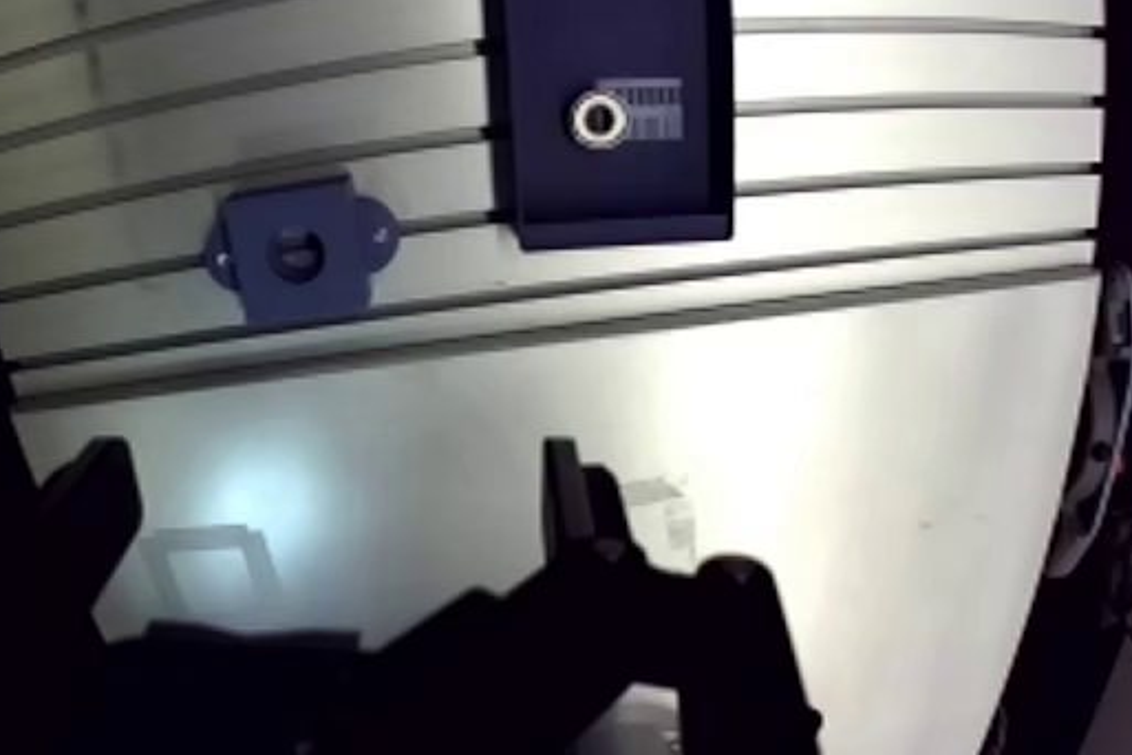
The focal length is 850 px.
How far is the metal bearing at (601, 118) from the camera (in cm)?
48.4
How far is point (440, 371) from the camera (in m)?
0.52
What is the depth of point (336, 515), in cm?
55.9
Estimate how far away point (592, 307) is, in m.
0.52
